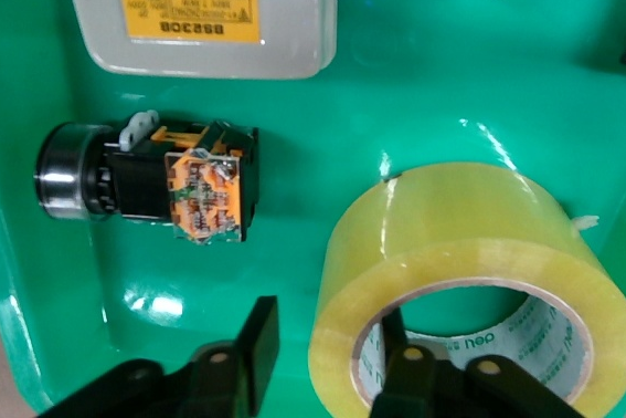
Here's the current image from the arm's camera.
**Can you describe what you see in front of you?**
A green tray holds a roll of clear yellowish tape, a black and orange switch-like part and a grey object with a yellow label, with black gripper fingers at the bottom edge.

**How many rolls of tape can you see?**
There is one roll of tape.

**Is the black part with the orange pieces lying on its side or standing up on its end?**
It is lying on its side.

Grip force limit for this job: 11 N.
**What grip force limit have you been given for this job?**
The grip force limit is 11 N.

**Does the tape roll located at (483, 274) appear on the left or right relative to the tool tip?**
Right.

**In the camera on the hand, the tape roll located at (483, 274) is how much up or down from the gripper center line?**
31mm up.

